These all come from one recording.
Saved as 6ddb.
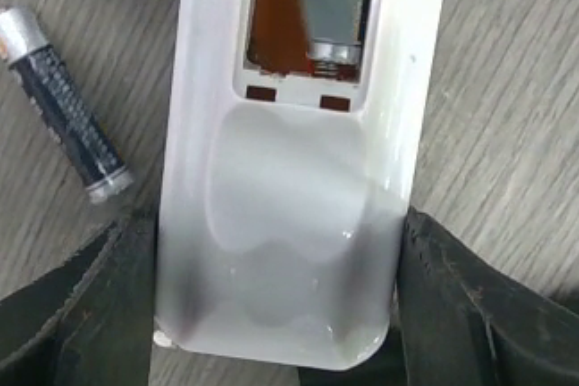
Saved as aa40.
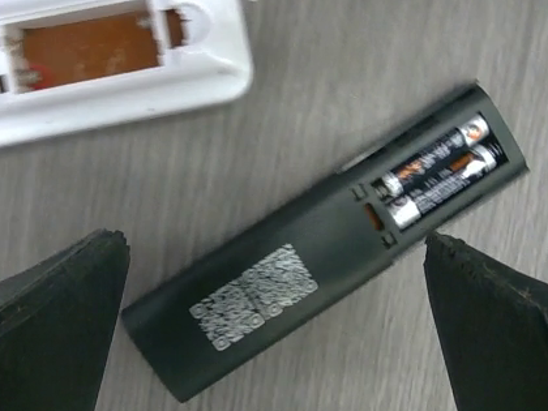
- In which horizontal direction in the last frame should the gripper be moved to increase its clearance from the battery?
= left
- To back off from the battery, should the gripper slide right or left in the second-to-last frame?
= right
